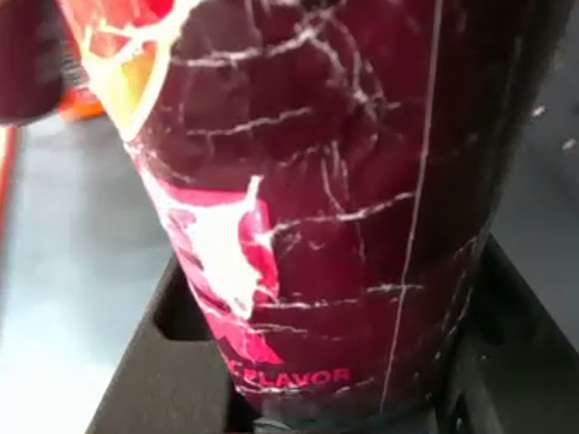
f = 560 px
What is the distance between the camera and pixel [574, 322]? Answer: 24.0 centimetres
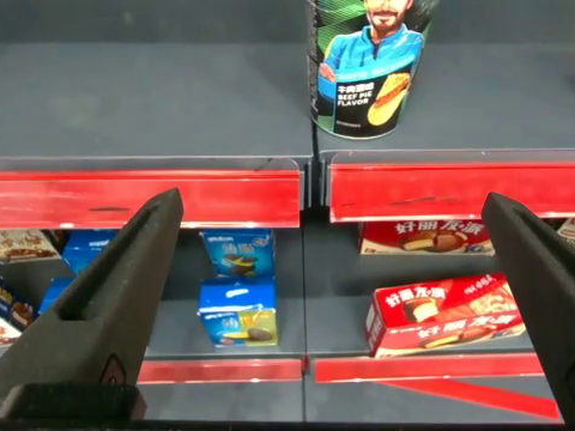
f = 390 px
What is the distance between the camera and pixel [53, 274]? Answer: 61.7 centimetres
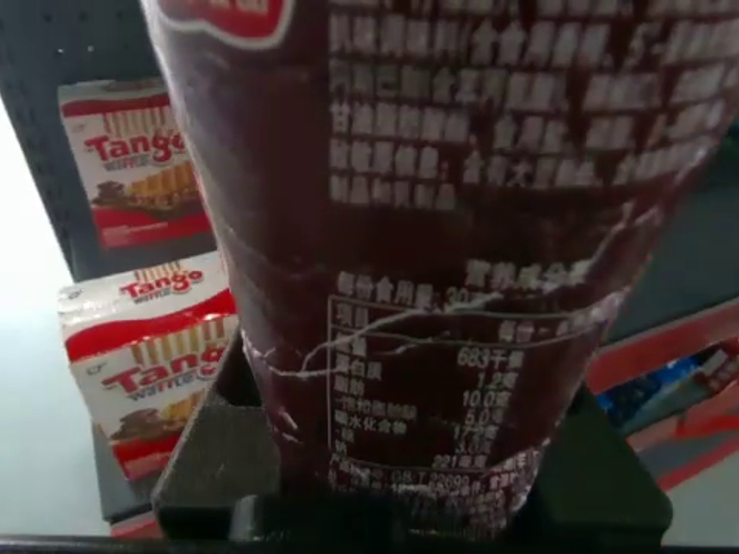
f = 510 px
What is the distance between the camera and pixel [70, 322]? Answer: 23.0 centimetres
